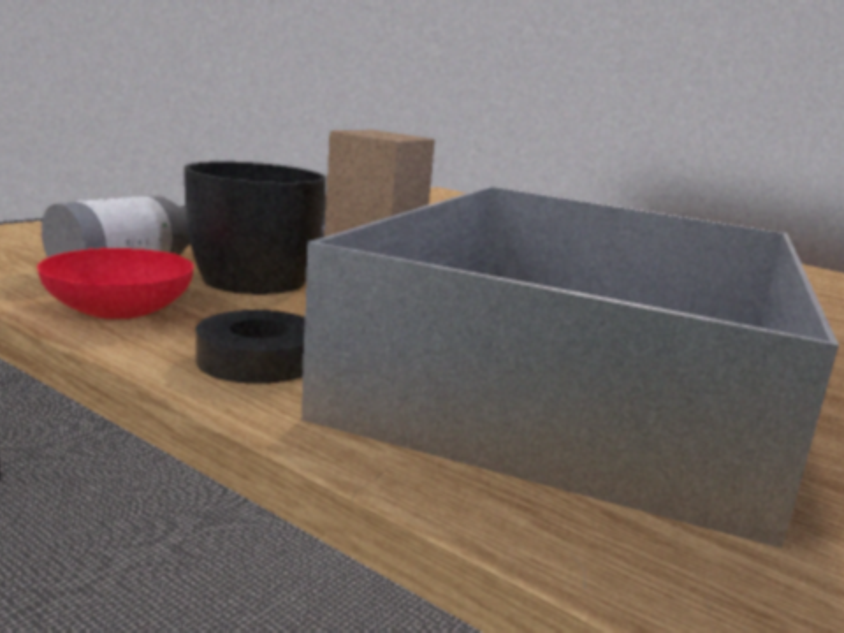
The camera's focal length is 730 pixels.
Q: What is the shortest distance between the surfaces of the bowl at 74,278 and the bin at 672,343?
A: ~133 mm
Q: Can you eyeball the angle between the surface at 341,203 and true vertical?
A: ~0°
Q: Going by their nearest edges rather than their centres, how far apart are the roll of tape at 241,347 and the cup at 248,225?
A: ~81 mm
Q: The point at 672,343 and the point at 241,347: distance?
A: ~220 mm
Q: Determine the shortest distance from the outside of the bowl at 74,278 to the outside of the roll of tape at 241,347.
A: ~43 mm
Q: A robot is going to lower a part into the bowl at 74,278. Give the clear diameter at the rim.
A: ~85 mm
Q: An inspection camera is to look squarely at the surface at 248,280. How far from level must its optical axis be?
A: ~18°
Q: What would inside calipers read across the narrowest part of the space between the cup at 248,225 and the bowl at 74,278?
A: ~21 mm
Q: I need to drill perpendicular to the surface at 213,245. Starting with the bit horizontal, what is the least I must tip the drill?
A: ~9°
